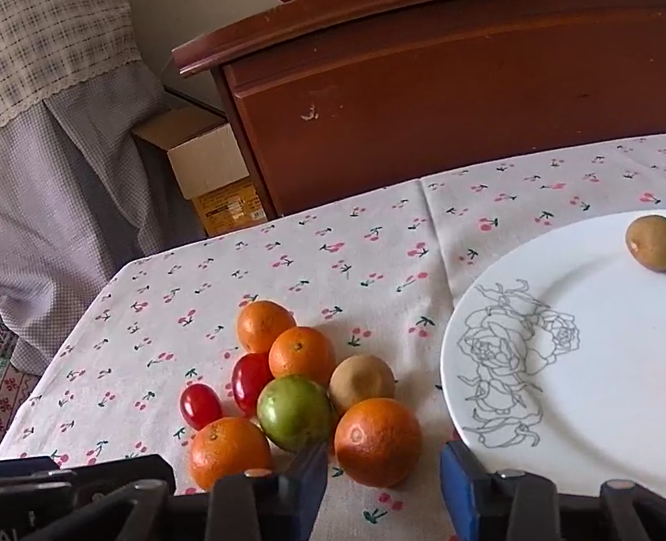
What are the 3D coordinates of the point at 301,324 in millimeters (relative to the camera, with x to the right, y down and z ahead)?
(-17, 29, 274)

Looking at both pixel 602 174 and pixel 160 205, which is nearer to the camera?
pixel 602 174

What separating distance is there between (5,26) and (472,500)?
2.112ft

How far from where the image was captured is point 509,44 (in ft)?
1.154

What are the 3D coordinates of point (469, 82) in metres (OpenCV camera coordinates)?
(0.105, -0.153, 0.374)

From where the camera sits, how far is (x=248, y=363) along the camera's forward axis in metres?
0.227

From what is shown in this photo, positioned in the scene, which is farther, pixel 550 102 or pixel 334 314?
pixel 550 102

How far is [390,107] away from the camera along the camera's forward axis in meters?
0.396

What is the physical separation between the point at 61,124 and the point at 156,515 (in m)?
0.562

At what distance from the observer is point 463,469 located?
0.333 feet

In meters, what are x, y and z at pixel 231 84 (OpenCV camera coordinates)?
(-0.089, -0.162, 0.410)

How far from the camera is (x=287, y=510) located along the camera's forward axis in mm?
90

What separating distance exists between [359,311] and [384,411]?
4.14 inches

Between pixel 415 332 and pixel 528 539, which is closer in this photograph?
pixel 528 539

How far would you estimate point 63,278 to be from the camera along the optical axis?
0.532m

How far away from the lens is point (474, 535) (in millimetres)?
86

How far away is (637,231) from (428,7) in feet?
0.803

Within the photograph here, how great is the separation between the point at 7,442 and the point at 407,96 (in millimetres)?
389

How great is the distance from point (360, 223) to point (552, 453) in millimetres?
241

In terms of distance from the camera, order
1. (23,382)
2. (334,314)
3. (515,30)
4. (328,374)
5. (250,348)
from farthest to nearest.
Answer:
(23,382) > (515,30) > (334,314) > (250,348) > (328,374)

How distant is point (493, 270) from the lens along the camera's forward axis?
232 mm

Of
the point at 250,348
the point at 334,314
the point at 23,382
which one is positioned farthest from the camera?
the point at 23,382

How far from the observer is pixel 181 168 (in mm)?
585
